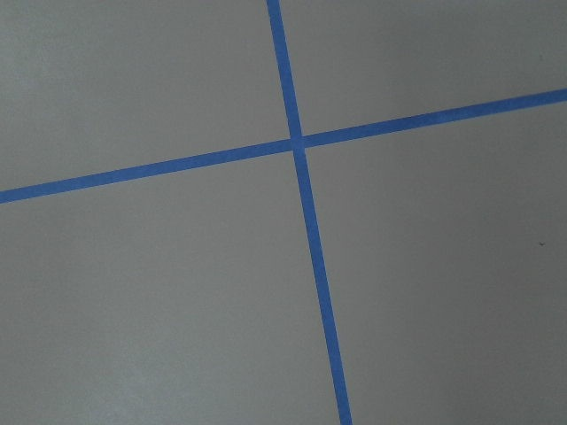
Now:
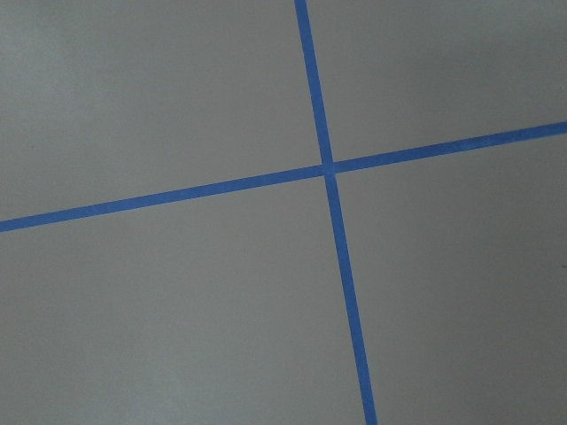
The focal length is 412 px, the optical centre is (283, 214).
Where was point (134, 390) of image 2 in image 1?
[92, 382]
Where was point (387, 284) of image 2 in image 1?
[360, 265]
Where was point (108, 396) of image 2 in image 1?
[65, 388]
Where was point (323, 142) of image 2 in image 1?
[292, 115]
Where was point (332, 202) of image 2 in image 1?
[301, 179]
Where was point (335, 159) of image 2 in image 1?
[304, 133]
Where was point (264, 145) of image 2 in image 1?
[228, 118]
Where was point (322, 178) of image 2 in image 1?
[291, 153]
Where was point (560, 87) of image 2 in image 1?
[540, 55]
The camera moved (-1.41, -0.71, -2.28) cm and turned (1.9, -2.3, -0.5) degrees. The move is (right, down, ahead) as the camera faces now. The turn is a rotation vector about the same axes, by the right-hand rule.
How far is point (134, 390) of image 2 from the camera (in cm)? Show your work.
Same point in image 1: (92, 382)
Lens distortion: small
Corrected for the turn = (92, 382) rotated by (-1.9, 2.3, 0.5) degrees = (108, 393)
Disparity in x = 108 - 134 = -26 px
Pixels from centre = 108 - 283 = -175 px
Depth = (focal length · move right - pixels from centre · move ahead) / disparity = (412 · (-1.41) - (-175) · (-2.28)) / (-26) = (-580.92 - 399) / (-26) = -979.92 / (-26) = 37.7 cm
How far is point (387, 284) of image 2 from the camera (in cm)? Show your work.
Same point in image 1: (360, 265)
Lens distortion: small
Corrected for the turn = (360, 265) rotated by (-1.9, 2.3, 0.5) degrees = (377, 280)
Disparity in x = 377 - 387 = -10 px
Pixels from centre = 377 - 283 = 94 px
Depth = (focal length · move right - pixels from centre · move ahead) / disparity = (412 · (-1.41) - 94 · (-2.28)) / (-10) = (-580.92 - (-214.32)) / (-10) = -366.6 / (-10) = 36.7 cm
